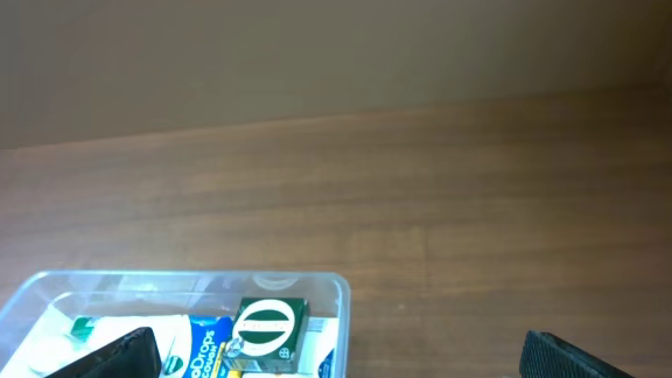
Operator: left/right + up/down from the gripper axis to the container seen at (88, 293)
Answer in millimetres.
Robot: You'd move 264 mm left and 162 mm down.
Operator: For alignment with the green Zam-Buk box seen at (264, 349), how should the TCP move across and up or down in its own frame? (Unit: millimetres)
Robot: You'd move 73 mm left and 168 mm down.
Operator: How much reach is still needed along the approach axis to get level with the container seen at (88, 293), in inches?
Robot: The container seen at (88, 293) is 9.2 in ahead.
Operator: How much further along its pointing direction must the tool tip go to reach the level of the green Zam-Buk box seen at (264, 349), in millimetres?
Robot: Around 167 mm to go.
